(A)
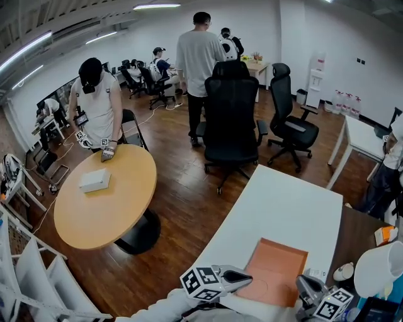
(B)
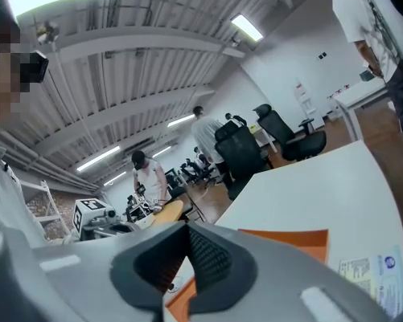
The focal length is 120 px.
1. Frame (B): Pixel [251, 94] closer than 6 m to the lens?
yep
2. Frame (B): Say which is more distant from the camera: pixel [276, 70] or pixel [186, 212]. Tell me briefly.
Probably pixel [276, 70].
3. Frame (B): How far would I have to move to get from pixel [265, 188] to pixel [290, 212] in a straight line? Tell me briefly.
0.22 m
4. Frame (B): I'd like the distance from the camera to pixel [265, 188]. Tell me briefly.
It's 0.54 m away.
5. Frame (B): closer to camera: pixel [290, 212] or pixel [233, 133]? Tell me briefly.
Pixel [290, 212] is nearer the lens.
